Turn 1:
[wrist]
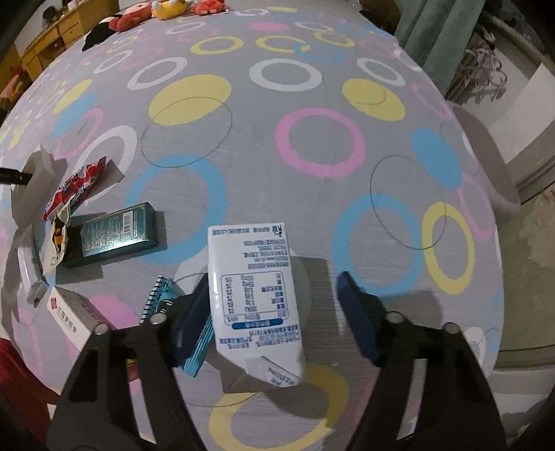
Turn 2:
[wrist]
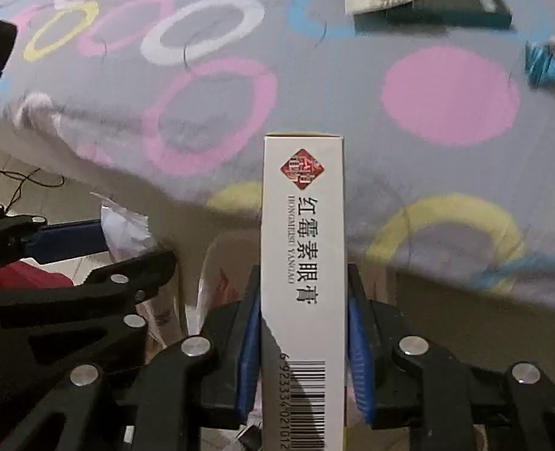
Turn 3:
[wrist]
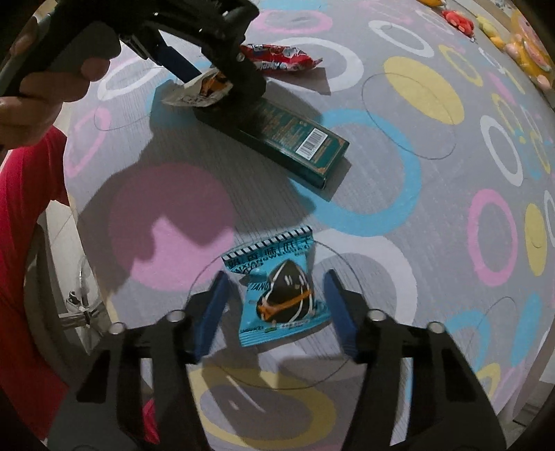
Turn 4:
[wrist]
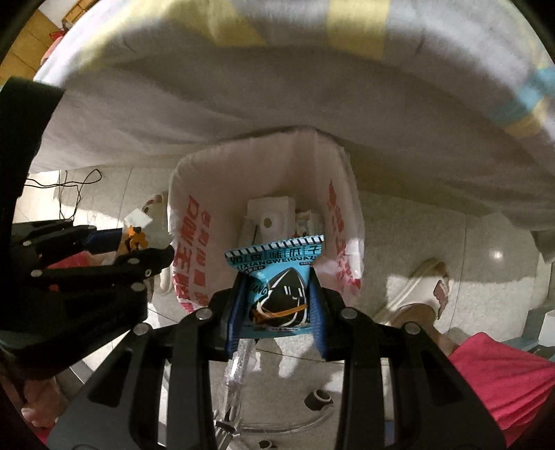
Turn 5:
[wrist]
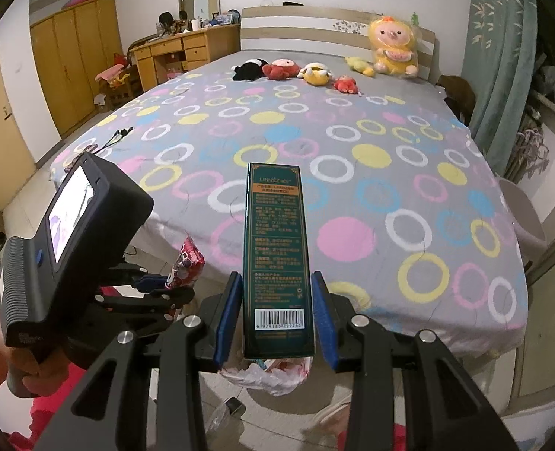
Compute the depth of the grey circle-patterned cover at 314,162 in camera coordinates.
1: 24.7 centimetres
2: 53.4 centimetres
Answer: 2
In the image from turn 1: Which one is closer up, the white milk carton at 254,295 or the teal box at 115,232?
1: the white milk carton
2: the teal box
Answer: 1
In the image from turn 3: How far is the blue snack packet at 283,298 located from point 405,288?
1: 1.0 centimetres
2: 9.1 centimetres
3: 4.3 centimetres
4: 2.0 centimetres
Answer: 2
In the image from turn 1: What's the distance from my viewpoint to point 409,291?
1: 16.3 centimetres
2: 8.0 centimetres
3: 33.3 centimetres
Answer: 1
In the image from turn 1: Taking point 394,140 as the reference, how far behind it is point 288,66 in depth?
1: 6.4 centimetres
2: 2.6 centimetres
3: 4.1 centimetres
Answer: 3
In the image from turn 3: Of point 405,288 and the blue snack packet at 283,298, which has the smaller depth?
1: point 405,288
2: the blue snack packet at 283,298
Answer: 2
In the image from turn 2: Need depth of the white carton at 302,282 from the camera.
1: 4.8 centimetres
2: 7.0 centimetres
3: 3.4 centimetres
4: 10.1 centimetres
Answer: 4
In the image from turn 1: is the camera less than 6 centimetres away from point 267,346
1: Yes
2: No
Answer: 2
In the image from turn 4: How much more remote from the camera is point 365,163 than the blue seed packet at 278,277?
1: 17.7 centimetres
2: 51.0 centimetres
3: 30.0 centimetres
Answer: 1
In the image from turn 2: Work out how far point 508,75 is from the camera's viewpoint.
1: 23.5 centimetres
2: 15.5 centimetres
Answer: 1
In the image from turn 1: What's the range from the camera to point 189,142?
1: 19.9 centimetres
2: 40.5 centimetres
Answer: 1
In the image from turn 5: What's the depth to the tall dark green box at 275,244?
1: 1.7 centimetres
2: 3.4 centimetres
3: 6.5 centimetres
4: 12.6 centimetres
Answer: 4
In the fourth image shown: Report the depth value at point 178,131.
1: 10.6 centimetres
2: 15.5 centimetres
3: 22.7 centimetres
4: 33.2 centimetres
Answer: 3
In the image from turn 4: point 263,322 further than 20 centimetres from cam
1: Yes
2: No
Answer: 2
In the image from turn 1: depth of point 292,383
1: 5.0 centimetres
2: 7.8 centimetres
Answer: 2
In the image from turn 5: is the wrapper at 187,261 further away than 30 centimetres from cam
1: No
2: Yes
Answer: 1
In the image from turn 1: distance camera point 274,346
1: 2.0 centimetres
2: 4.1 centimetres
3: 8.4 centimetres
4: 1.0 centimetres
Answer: 3
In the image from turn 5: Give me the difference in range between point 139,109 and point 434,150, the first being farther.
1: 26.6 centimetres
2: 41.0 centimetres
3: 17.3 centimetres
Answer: 1
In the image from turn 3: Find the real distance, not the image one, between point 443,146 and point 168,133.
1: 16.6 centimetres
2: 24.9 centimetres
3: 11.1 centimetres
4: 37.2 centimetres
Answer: 2
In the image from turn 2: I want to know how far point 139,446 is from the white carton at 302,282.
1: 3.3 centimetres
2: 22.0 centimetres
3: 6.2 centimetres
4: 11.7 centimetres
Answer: 3
